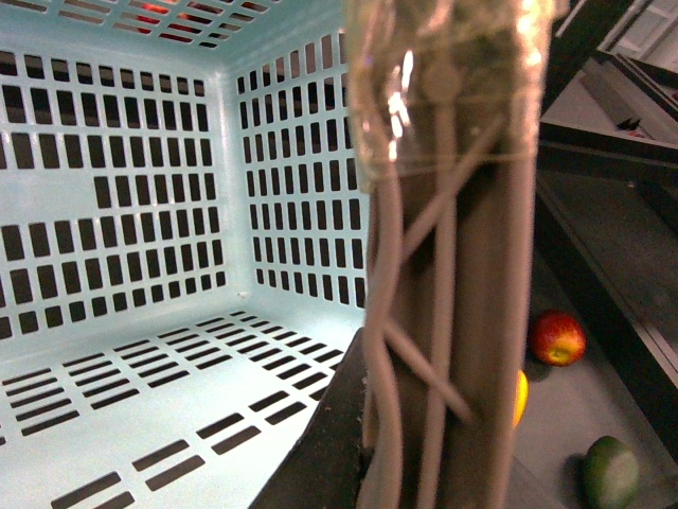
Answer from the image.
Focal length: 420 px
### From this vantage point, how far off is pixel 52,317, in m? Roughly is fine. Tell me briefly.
Somewhere near 0.28 meters.

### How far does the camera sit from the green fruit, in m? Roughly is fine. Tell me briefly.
Somewhere near 0.52 meters.

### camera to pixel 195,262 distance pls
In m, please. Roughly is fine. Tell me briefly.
0.33 meters or so.

